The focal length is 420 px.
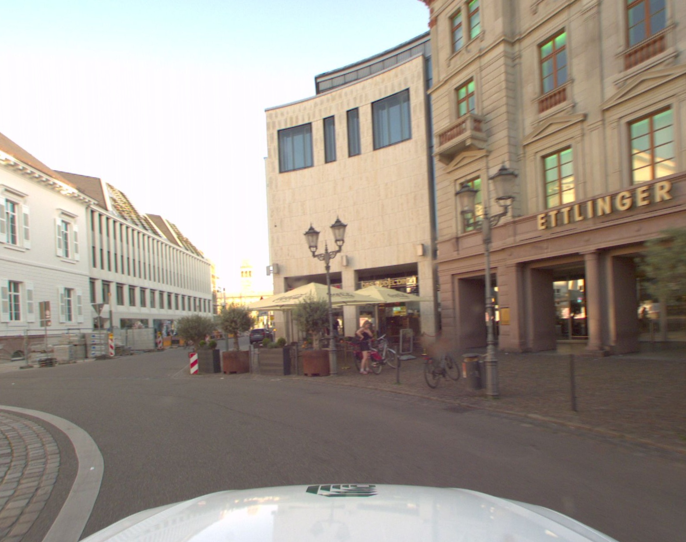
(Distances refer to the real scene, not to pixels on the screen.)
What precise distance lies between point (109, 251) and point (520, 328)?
3920 centimetres

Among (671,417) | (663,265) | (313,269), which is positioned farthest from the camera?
(313,269)

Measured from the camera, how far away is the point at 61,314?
3167 cm

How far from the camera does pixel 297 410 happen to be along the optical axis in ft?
24.1

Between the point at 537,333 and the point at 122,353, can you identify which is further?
the point at 122,353

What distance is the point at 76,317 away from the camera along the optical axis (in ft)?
111

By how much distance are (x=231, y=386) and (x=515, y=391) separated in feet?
22.2

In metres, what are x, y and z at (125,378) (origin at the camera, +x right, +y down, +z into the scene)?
(-7.56, 3.71, 14.30)

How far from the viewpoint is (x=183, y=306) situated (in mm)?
61163

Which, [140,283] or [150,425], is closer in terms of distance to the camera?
[150,425]

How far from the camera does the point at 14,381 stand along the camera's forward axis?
45.7ft

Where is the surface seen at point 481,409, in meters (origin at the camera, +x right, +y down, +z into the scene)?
(2.51, 2.47, 7.47)

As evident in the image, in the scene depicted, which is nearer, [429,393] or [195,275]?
[429,393]

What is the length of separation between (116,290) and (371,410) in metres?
41.6

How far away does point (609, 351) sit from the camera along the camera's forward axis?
13003 mm

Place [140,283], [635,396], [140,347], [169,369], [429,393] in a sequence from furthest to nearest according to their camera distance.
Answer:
[140,283], [140,347], [169,369], [429,393], [635,396]

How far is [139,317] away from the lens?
1815 inches

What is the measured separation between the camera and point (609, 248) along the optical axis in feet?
45.0

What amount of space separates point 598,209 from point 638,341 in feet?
23.2

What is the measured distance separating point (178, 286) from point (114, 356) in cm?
3384

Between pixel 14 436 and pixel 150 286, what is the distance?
4515 centimetres

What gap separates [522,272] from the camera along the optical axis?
53.4 ft

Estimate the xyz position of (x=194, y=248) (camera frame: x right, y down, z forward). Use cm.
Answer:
(-2466, -341, 7086)
